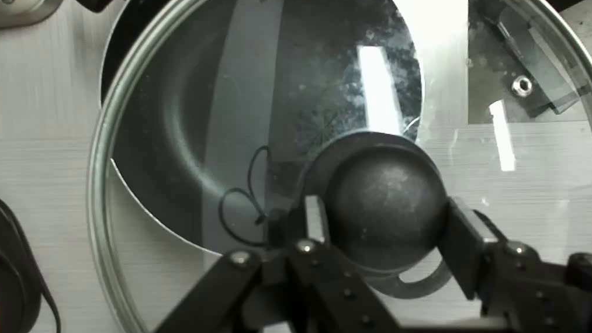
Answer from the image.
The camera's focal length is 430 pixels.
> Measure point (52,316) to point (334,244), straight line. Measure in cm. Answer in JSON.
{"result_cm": 43.7}
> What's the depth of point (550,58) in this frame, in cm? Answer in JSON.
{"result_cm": 21.8}
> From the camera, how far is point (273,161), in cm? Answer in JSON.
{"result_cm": 21.6}
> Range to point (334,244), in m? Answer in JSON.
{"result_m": 0.159}
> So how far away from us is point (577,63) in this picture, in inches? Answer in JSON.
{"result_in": 8.4}
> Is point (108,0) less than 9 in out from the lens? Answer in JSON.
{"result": false}
